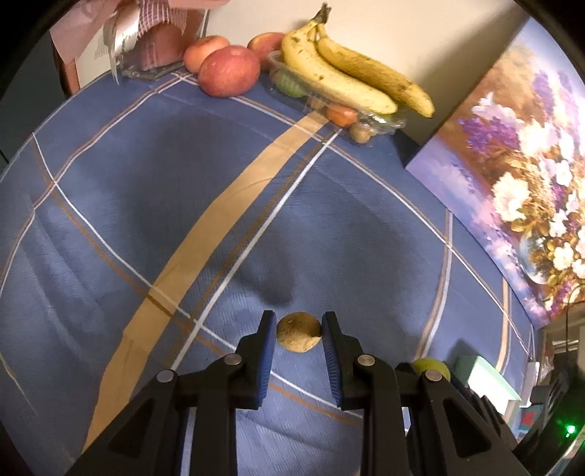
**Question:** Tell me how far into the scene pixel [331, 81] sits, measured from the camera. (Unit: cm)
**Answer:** 19.2

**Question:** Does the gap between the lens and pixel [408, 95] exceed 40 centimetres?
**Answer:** No.

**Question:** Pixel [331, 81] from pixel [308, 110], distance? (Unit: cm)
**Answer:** 6.0

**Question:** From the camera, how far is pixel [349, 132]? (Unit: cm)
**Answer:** 24.4

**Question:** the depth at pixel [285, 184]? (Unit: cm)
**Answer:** 19.5

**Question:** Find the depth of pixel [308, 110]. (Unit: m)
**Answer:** 0.247

